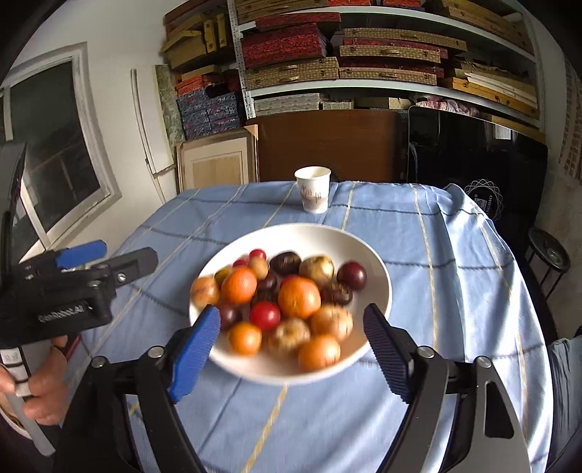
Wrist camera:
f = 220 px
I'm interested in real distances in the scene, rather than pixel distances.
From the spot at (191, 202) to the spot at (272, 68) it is 0.947m.
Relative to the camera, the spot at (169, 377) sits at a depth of 0.062m.
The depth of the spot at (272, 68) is 0.947m.
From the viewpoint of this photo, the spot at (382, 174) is 1.123m away.
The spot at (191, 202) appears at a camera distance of 0.602m.
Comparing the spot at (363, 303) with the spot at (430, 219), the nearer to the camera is the spot at (363, 303).
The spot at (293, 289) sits 0.237m from the camera.
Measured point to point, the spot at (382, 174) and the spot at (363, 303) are 1.068m apart.
